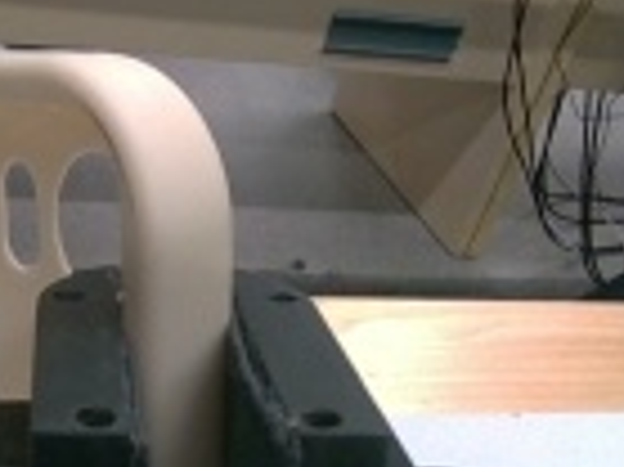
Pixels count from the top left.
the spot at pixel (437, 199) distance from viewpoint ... 1.88 metres
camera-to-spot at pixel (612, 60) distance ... 1.69 metres
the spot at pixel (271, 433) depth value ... 0.08 metres
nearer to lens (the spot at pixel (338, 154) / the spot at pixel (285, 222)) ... The spot at pixel (285, 222)
